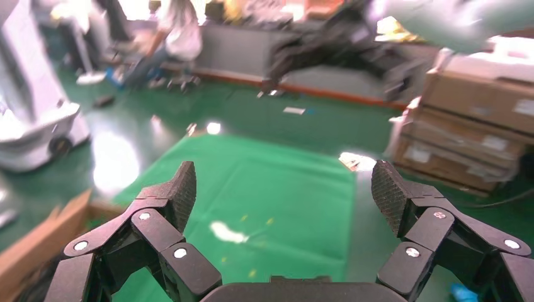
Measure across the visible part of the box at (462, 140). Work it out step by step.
Actual size ≈ 10.4 cm
Edges: (458, 153), (469, 120)
Size in pixels = √((469 - 458)² + (153 - 120)²) = 35 px
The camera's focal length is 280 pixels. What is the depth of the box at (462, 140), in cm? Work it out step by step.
Depth = focal length · actual size / size in pixels = 280 · 10.4 / 35 = 83.2 cm
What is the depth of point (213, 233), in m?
0.620
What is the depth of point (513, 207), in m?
0.777
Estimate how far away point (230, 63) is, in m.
2.000
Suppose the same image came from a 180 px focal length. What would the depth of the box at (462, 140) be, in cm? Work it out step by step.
Depth = focal length · actual size / size in pixels = 180 · 10.4 / 35 = 53.5 cm
